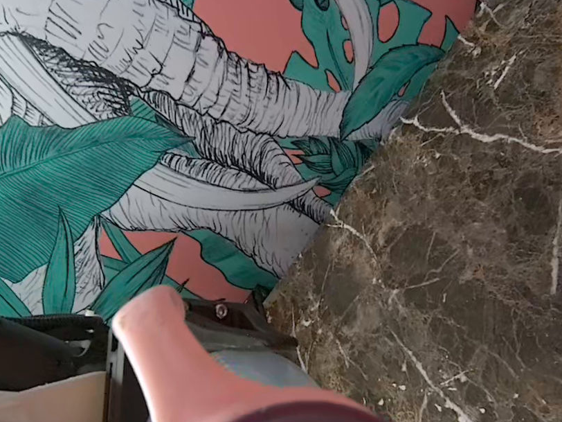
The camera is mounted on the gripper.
far object point 187,28 vs point 136,268:
point 136,268
point 332,37 camera range:
683 millimetres
point 133,237 distance from viewpoint:
740 millimetres
measured depth of point 425,98:
661 millimetres
depth at point 399,150:
656 millimetres
point 378,73 distance from viewpoint:
717 millimetres
